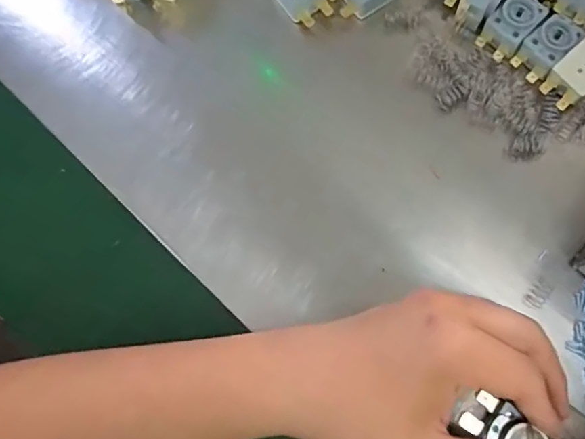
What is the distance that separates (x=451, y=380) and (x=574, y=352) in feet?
0.380

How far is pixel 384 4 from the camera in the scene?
13.46 inches

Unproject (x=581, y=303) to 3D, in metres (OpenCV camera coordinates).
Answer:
(0.172, 0.050, 0.289)

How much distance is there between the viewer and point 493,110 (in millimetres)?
323

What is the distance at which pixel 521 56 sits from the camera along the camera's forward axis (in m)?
0.322

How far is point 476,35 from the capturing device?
329 millimetres

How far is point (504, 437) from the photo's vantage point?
9.61 inches

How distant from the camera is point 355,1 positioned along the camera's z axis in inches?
13.21

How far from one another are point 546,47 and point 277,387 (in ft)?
0.847

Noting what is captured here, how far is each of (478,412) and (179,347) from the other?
0.159 meters

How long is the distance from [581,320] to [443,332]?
0.397 feet

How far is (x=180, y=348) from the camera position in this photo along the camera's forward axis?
0.939ft

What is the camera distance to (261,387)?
257 millimetres

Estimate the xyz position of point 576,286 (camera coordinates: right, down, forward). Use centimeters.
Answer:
(17.1, 4.1, 29.2)

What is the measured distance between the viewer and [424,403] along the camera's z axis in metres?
0.227

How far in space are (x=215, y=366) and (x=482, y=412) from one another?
0.455 feet

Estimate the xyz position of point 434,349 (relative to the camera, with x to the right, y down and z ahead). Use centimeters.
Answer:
(6.3, 5.7, 22.4)
